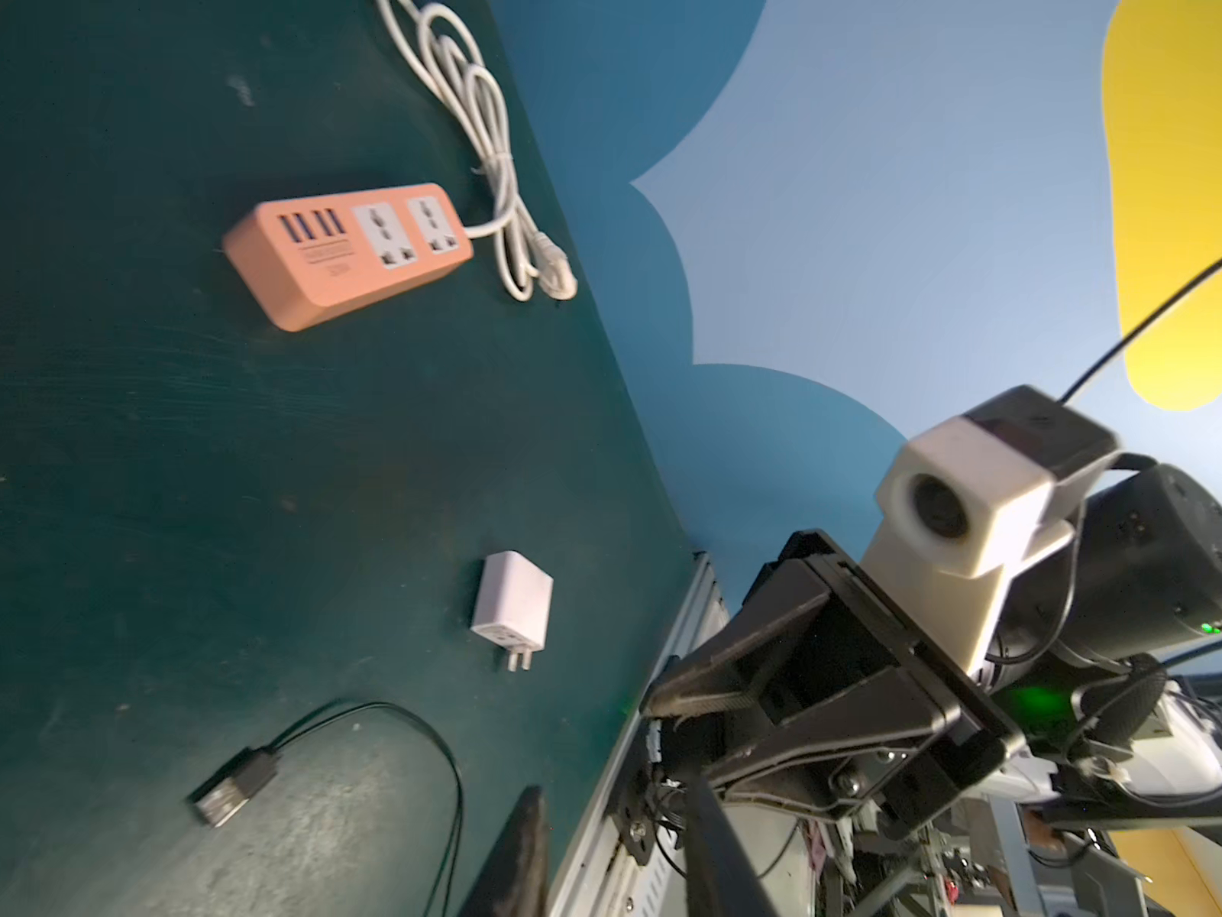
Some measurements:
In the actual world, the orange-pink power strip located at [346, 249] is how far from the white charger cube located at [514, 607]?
21.5 centimeters.
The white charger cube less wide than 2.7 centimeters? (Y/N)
N.
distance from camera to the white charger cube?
33.4 centimeters.
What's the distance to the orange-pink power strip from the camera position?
27.2 centimeters.
